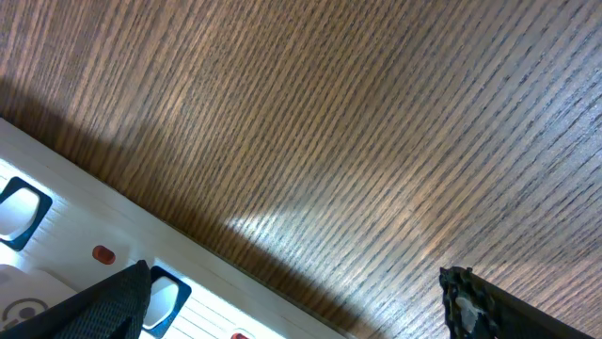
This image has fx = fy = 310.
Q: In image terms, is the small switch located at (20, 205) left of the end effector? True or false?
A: True
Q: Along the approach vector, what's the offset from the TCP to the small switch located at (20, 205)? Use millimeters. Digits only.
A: 10
